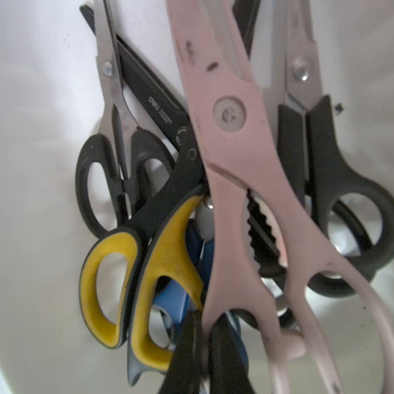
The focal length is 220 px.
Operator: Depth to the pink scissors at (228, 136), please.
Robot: It's about 81 mm away.
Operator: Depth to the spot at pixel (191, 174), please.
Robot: It's about 92 mm away.
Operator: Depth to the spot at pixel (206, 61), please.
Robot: It's about 78 mm away.
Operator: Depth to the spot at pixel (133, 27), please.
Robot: It's about 105 mm away.
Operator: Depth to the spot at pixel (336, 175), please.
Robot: It's about 85 mm away.
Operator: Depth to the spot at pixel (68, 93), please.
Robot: It's about 121 mm away.
